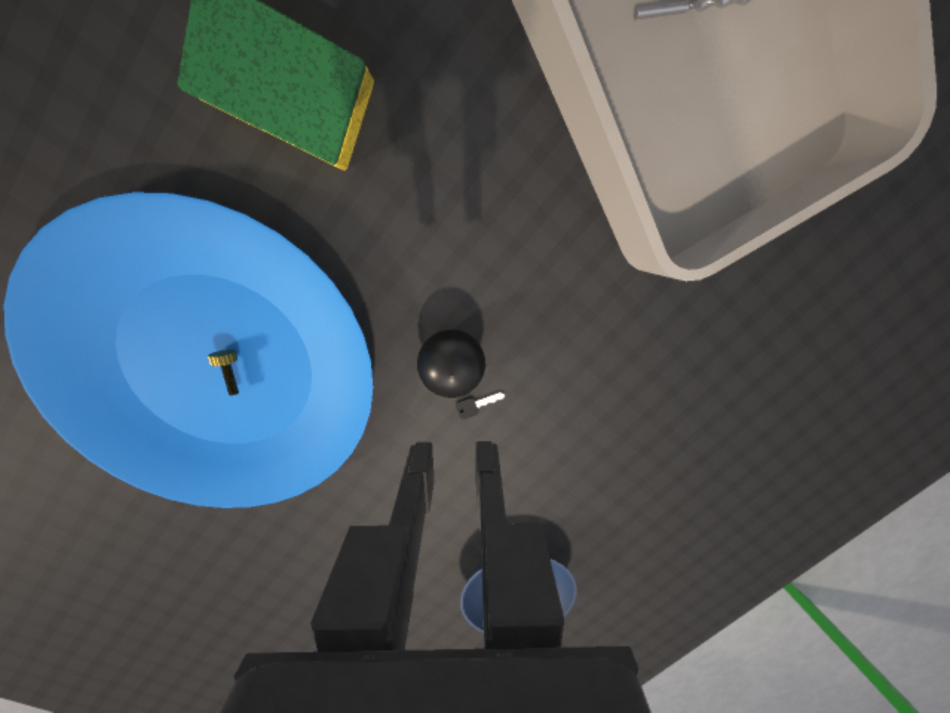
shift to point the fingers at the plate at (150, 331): Left 10.0 in and up 1.2 in.
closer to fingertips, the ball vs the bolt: The ball.
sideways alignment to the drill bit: Right 5.9 in.
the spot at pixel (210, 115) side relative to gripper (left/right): Left.
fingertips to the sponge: 9.9 in.
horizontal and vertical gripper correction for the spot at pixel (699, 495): Right 10.6 in and down 6.9 in.
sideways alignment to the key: Right 0.4 in.
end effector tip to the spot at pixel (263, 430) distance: 9.4 in.
